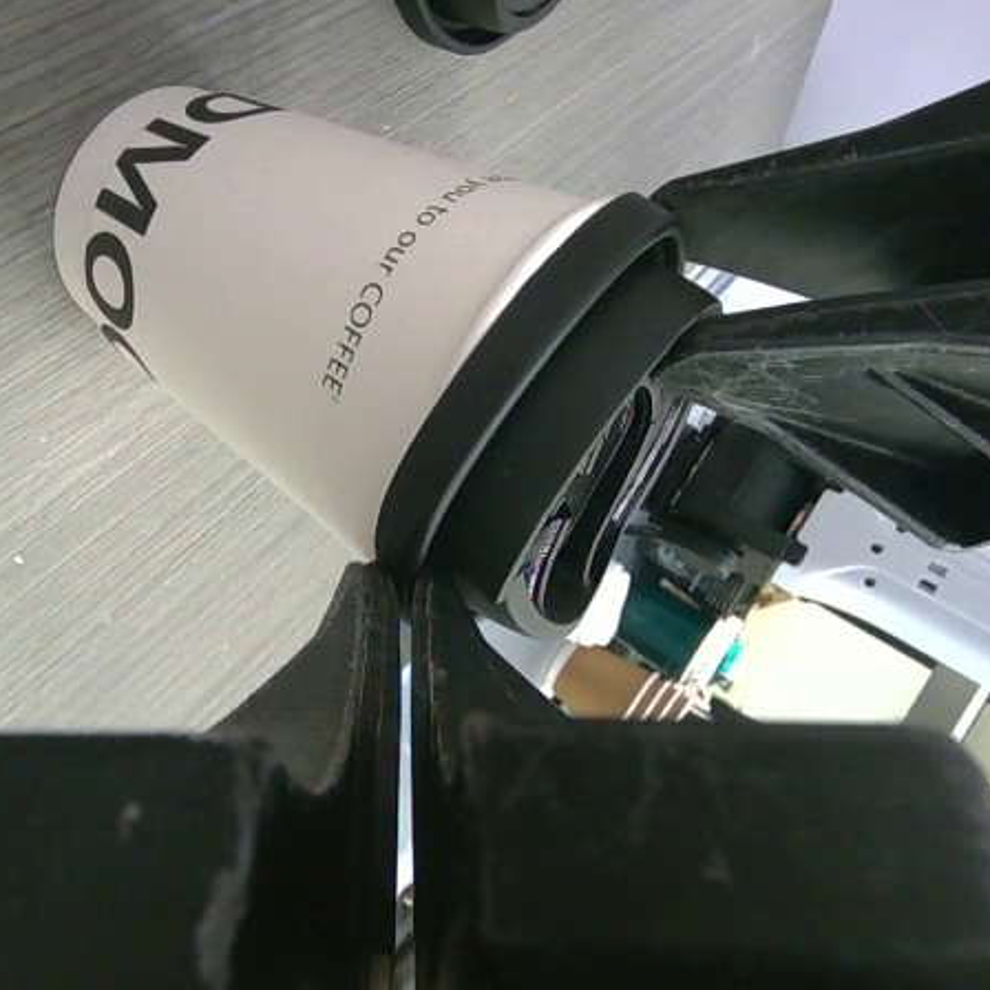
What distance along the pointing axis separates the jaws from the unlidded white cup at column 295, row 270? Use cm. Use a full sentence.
Along the tool axis, the unlidded white cup at column 295, row 270 sits beyond the tool tip by 3.6 centimetres.

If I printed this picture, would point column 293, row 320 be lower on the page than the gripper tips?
No.

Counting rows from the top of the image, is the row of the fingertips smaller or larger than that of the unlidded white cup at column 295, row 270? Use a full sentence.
The row number is larger for the fingertips.

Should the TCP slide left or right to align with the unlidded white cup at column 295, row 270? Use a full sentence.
From the hand's current position, the unlidded white cup at column 295, row 270 is to the left.

